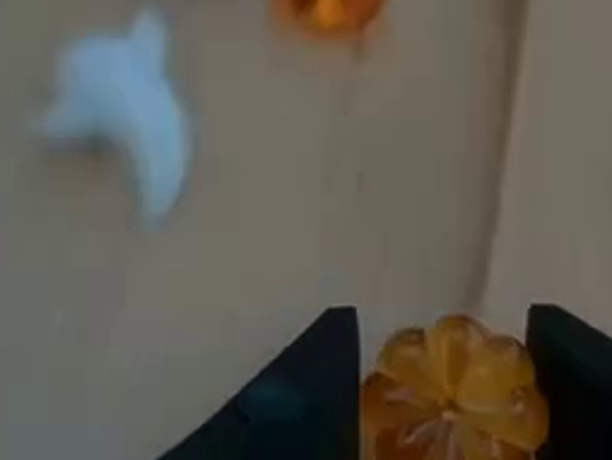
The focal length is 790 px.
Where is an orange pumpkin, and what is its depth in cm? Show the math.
Pixel: (456, 410)
Edge pixels: (363, 434), (536, 391)
Size in pixels = √((536 - 363)² + (434 - 391)²) = 178 px
Actual size ≈ 2.1 cm
Depth = focal length × actual size / size in pixels = 790 × 2.1 / 178 = 9.3 cm
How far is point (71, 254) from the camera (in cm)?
11.8
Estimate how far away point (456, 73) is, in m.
0.149
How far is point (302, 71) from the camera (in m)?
0.143
